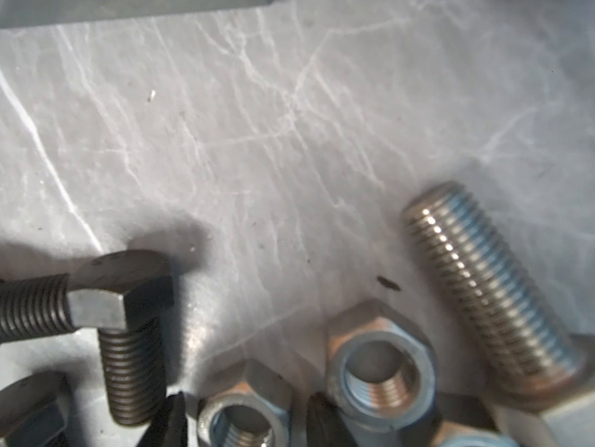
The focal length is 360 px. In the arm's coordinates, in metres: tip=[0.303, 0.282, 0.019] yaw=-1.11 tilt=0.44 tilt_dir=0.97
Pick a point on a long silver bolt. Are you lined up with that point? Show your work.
Long silver bolt: at (486, 286)
Spot straight below the gripper: (245, 400)
Offset right in the picture: about 0.053 m
Offset up in the picture: about 0.036 m
Picture right, in the arm's axes = (cos(yaw), sin(yaw)) = (cos(-1.11), sin(-1.11)) = (0.445, -0.896)
Picture up, in the arm's axes = (-sin(yaw), cos(yaw)) = (0.896, 0.445)
Move = offset right * picture right + offset up * picture up = 0.053 * (0.445, -0.896) + 0.036 * (0.896, 0.445) = (0.056, -0.031) m
Target = tip + move = (0.303, 0.282) + (0.056, -0.031) = (0.359, 0.251) m
Distance to move = sqrt(0.056^2 + (-0.031)^2) = 0.064 m
Lined up (within 0.02 m)? 0.064 >= 0.02, so no
